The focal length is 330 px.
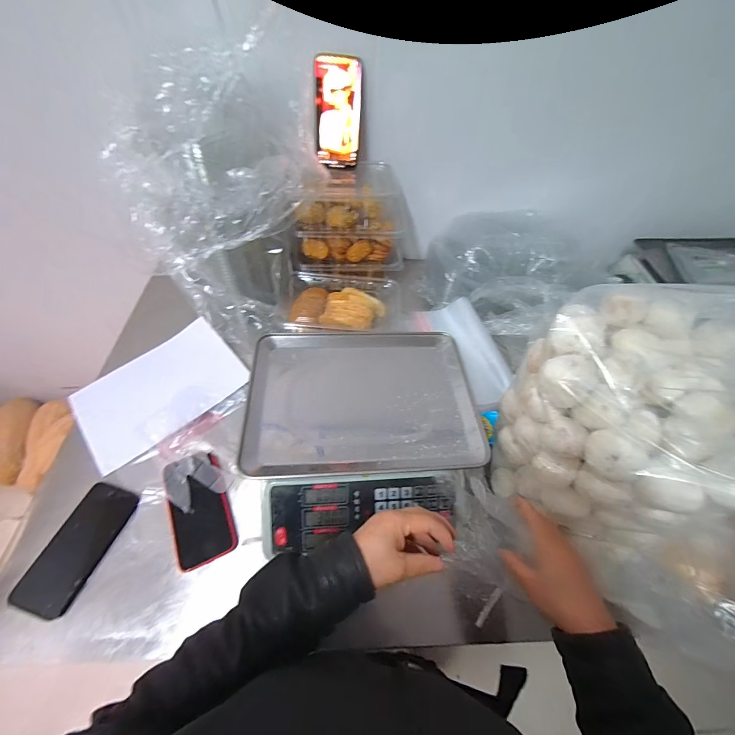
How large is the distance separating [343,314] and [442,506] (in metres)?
0.394

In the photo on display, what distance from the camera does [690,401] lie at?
0.377 m

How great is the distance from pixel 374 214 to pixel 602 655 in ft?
2.260

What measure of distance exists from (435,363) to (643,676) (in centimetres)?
38.9

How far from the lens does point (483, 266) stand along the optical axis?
698 millimetres

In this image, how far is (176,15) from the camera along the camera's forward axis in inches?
21.63

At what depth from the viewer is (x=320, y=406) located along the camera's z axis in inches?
19.28

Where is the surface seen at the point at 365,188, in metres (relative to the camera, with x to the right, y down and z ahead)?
(-0.004, -0.356, 0.662)

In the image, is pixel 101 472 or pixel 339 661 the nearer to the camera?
pixel 339 661

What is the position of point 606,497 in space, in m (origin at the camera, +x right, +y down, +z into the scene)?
(0.254, 0.138, 0.355)

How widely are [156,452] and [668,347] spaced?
28.61 inches

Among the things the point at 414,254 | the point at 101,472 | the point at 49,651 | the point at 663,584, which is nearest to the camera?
the point at 49,651

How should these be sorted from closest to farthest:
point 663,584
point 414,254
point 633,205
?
point 663,584 < point 414,254 < point 633,205

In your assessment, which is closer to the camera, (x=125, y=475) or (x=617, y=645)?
(x=617, y=645)

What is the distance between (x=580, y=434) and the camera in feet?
1.155

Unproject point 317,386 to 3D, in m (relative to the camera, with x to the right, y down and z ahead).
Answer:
(-0.076, 0.028, 0.508)

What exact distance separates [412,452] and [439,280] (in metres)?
0.449

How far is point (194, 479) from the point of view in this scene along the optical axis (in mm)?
508

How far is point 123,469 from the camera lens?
523mm

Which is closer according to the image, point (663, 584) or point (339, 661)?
point (339, 661)

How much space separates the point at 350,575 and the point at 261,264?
0.557 m

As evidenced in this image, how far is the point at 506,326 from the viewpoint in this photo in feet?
2.320

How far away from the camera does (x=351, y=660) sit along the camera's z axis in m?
0.298
